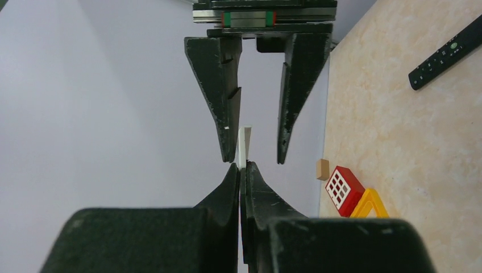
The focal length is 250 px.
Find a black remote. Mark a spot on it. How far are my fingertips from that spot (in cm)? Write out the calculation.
Where the fingertips would meet: pixel (245, 168), depth: about 14.9 cm
Black remote: pixel (449, 51), depth: about 36.8 cm
Ahead = object depth - fingertip depth = 36.8 - 14.9 = 21.9 cm
Right of the fingertips: about 31.0 cm
Down from the fingertips: about -14.8 cm
Total distance = sqrt(ahead^2 + right^2 + down^2) = sqrt(21.9^2 + 31.0^2 + (-14.8)^2) = 40.7 cm
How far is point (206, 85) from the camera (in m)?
0.144
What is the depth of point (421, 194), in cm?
36.6
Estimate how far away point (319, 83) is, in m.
0.803
